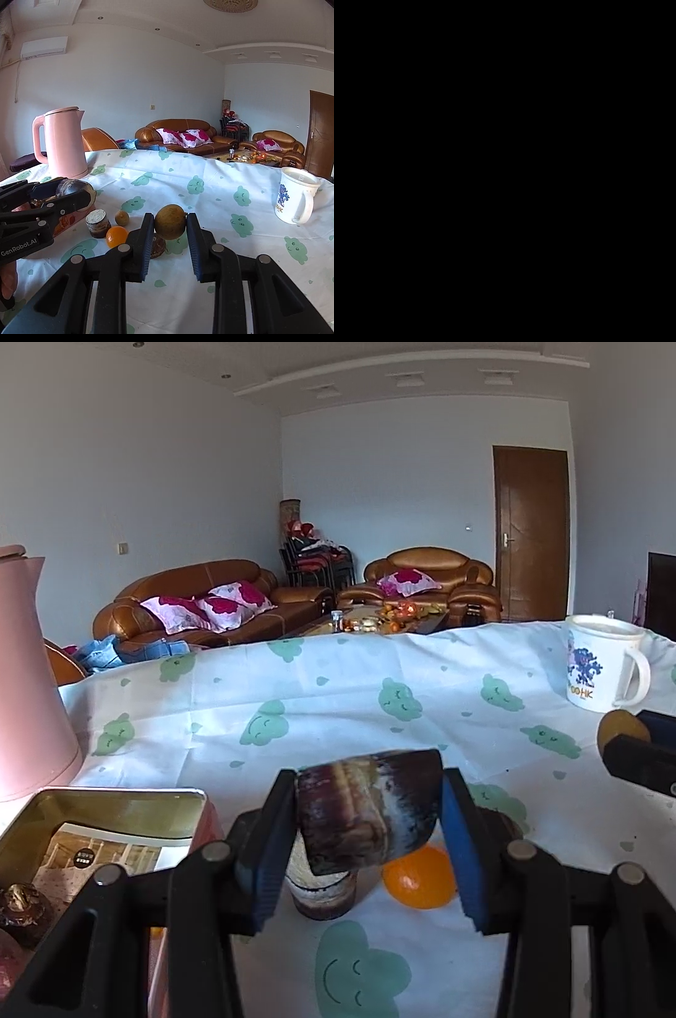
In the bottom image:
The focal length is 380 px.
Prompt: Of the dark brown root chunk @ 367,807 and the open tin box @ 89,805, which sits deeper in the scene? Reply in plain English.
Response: My answer is the open tin box.

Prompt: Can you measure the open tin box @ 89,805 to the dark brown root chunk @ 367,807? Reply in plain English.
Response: It's about 0.224 m.

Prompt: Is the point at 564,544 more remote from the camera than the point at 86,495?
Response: Yes.

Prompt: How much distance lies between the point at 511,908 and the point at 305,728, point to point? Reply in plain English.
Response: My estimate is 0.318 m.

